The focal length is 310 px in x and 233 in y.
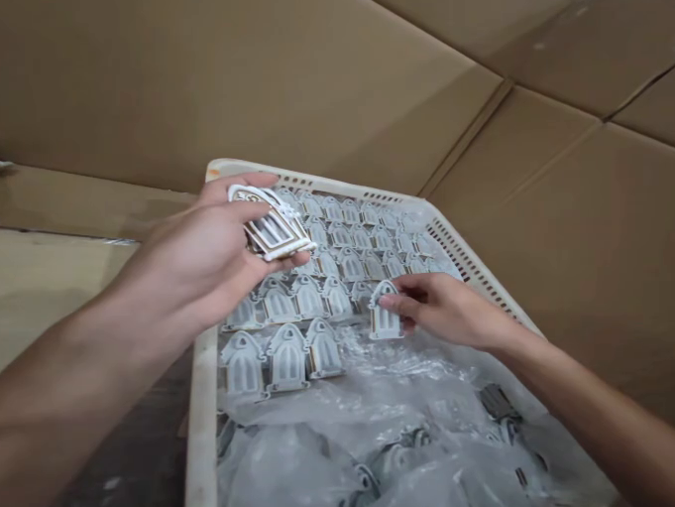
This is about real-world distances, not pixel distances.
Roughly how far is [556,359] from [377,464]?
184 mm

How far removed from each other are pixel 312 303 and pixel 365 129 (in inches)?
18.02

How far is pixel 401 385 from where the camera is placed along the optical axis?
31.3 centimetres

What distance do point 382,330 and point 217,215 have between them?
0.713 ft

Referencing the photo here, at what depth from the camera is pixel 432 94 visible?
0.555 m

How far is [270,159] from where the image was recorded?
60.9 centimetres

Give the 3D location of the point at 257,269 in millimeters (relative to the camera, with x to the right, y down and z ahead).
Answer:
(-55, 15, 227)

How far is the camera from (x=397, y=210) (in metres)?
0.617

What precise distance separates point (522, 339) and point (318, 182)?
44.1cm

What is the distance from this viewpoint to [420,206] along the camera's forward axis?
0.627 meters

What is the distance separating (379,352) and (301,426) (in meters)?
0.128

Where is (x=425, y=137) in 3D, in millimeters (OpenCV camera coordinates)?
(177, -303, 615)

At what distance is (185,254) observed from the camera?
153 mm

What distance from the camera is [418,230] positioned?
0.603 m

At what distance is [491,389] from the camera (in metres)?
0.355

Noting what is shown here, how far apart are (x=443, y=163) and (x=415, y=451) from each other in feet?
2.086

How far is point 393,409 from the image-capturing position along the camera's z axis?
10.27 inches

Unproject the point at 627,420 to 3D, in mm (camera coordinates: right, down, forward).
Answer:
(209, 160, 204)
